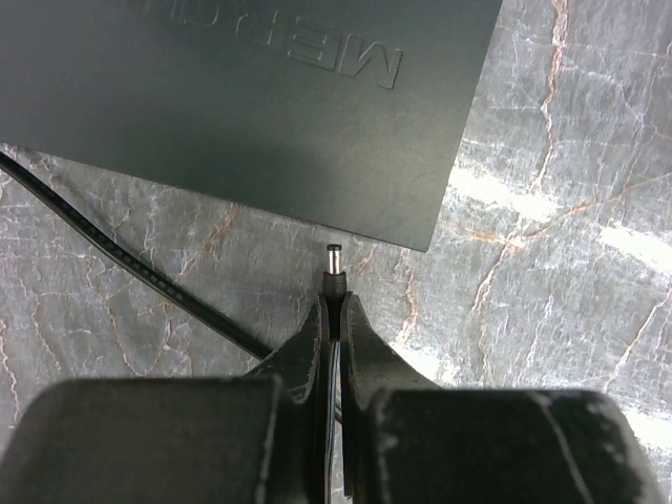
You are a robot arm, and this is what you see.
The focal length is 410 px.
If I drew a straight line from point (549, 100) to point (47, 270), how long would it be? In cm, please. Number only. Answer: 18.9
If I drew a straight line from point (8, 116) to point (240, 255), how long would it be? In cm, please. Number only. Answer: 8.0
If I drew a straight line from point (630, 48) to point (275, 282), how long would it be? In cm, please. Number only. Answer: 15.5
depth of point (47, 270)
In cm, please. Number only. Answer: 14.2
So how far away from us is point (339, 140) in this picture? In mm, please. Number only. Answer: 120
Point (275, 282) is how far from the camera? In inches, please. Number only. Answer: 5.9
